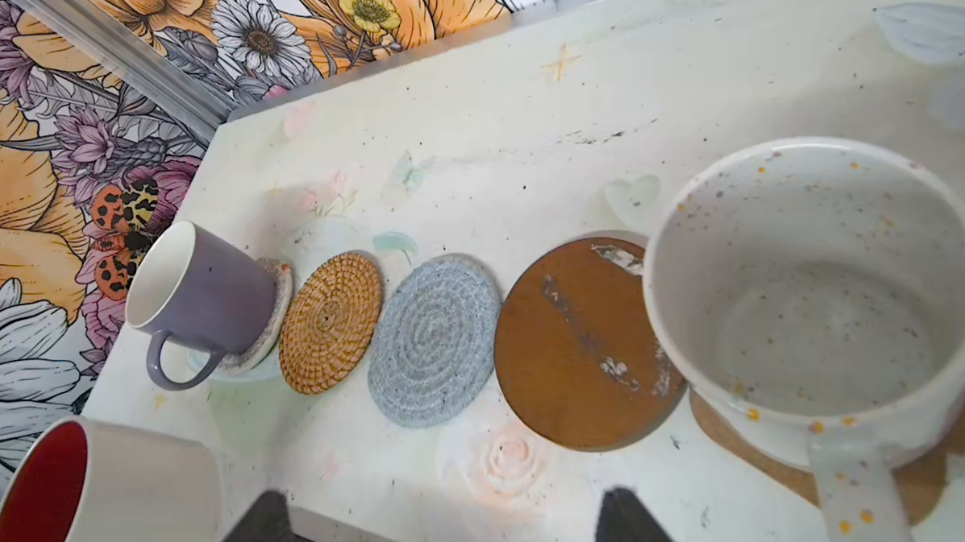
- depth of the lilac mug at (202,294): 41.8 cm
- the speckled white mug at (821,274) camera range: 23.6 cm
- object width the lilac mug at (202,294): 11.2 cm
